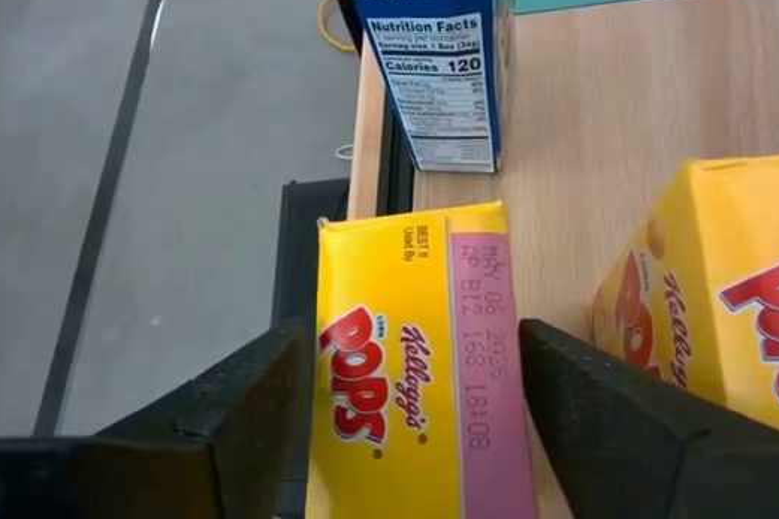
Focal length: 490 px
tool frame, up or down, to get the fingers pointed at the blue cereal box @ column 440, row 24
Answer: up
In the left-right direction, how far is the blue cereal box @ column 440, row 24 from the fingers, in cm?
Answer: 1.1 to the right
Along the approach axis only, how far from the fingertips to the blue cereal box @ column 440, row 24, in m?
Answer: 0.066
